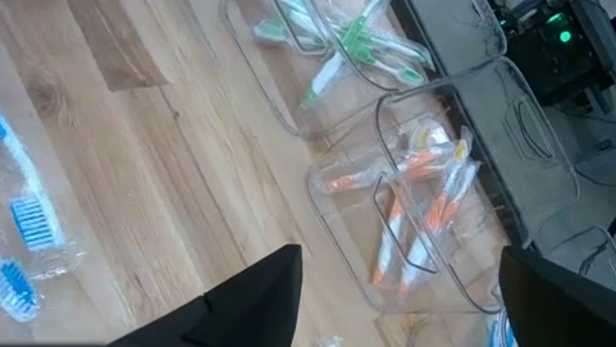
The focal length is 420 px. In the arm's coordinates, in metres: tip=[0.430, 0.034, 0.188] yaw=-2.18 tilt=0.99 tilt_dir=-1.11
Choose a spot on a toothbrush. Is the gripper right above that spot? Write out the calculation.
Toothbrush: pixel (10, 287)
Where the gripper would land: (183, 339)
Offset right in the image: about -0.090 m
Offset up in the image: about 0.015 m
Image right, in the arm's axes = (cos(yaw), sin(yaw)) = (cos(-2.18), sin(-2.18)) = (-0.572, -0.820)
Image up, in the arm's axes = (-sin(yaw), cos(yaw)) = (0.820, -0.572)
Move = offset right * image right + offset up * image up = -0.090 * (-0.572, -0.820) + 0.015 * (0.820, -0.572) = (0.064, 0.065) m
Goal = tip + move = (0.430, 0.034) + (0.064, 0.065) = (0.494, 0.099) m
Length of the move = sqrt(0.064^2 + 0.065^2) = 0.091 m
Lined up (within 0.02 m)? 0.091 >= 0.02, so no
